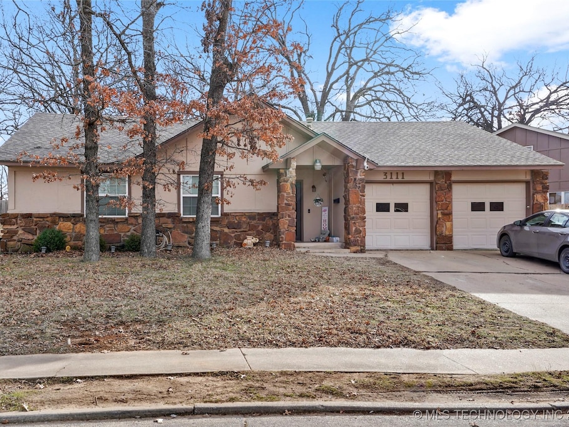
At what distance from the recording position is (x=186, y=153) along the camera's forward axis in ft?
49.1

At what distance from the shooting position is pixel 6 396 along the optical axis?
4361 mm

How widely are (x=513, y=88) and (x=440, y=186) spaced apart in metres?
22.4

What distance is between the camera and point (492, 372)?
5221 millimetres

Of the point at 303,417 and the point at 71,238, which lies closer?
the point at 303,417

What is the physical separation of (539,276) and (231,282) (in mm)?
7233

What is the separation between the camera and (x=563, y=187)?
23059mm

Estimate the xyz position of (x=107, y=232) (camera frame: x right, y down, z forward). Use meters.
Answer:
(-5.57, 0.60, 14.79)

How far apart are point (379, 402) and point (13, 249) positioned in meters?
13.7

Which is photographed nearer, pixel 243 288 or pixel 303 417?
pixel 303 417

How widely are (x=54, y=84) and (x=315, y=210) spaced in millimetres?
9092

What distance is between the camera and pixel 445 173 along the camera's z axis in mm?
15738

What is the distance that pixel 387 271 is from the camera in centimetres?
1113

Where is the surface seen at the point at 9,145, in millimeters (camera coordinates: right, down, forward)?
(-8674, -2139, 14758)

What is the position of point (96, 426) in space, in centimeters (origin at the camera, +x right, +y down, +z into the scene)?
(-158, 179, 396)

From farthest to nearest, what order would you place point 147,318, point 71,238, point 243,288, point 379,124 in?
point 379,124 → point 71,238 → point 243,288 → point 147,318

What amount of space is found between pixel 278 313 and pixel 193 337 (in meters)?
1.57

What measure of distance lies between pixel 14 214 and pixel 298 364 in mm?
12673

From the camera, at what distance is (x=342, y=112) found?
2982 cm

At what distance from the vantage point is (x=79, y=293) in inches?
327

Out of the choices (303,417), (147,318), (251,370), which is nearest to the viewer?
(303,417)

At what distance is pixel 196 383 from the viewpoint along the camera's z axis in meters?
4.76

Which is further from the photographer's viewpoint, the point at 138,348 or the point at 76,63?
the point at 76,63
